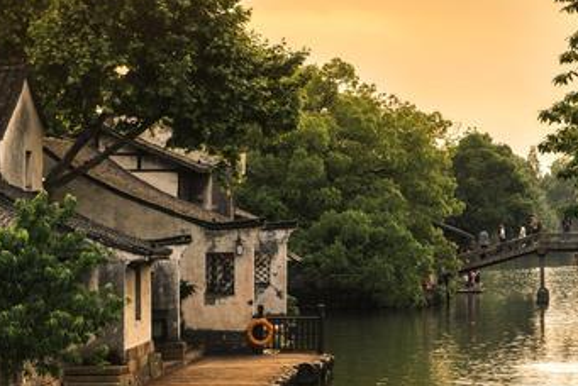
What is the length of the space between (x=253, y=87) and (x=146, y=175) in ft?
38.3

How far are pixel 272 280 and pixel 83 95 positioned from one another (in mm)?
13167

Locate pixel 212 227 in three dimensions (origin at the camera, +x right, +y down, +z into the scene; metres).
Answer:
(-2.67, 1.22, 60.98)

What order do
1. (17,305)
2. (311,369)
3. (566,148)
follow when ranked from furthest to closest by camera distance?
(311,369) → (566,148) → (17,305)

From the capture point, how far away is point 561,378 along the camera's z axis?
204 ft

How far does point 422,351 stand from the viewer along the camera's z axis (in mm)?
75432

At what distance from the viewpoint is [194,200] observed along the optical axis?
71047mm

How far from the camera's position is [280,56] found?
61795 millimetres

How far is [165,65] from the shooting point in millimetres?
57973

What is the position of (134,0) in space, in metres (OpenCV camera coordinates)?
(-5.16, -6.44, 58.13)

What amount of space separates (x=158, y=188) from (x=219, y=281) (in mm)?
8919

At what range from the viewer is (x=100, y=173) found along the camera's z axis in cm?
6368

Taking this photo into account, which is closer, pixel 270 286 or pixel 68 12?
pixel 68 12

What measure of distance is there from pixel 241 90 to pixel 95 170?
7.67 metres

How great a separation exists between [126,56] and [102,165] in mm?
9737

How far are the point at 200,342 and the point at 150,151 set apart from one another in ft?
36.0

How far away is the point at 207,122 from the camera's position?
59540 mm

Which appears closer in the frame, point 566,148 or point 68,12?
point 566,148

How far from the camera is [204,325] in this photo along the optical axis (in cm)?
6160

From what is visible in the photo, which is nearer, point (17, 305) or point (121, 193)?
point (17, 305)

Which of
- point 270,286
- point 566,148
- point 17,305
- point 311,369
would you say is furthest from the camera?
point 270,286

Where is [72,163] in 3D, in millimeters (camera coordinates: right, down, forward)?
(-8006, -1095, 64059)

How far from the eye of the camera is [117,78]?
5818 centimetres
